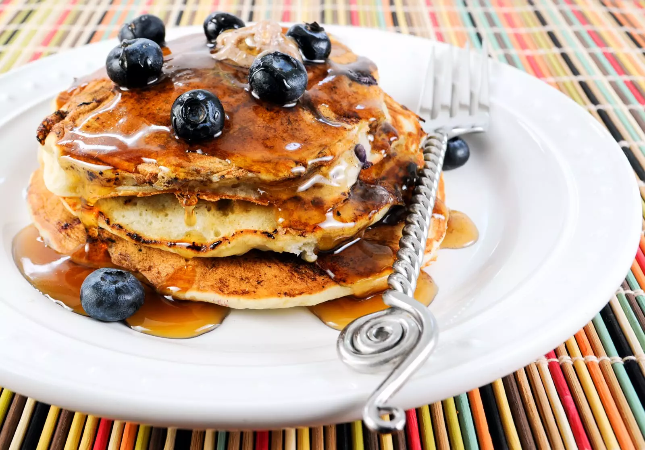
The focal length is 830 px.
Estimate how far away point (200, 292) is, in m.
0.21
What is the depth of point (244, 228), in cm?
21.2
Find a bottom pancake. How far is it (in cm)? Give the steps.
Pixel: (240, 270)
Edge pixels: (43, 237), (430, 260)
Apparent size = √((430 − 43)² + (260 − 237)²) = 388 px
Actual size ≈ 10.2 cm
Distance = focal length × actual size ÷ apparent size = 830 × 10.2 ÷ 388 = 21.8 cm
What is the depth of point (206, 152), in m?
0.20
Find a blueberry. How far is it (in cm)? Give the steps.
Pixel: (111, 294)
Edge pixels: (80, 294), (145, 294)
Apparent size = 145 − 80 = 65 px
Actual size ≈ 1.6 cm
Distance = focal length × actual size ÷ apparent size = 830 × 1.6 ÷ 65 = 20.4 cm
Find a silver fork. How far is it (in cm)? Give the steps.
Pixel: (404, 312)
Edge pixels: (372, 429), (466, 51)
Apparent size = √((466 − 372)² + (429 − 51)²) = 390 px
Actual size ≈ 9.3 cm
Distance = focal length × actual size ÷ apparent size = 830 × 9.3 ÷ 390 = 19.8 cm
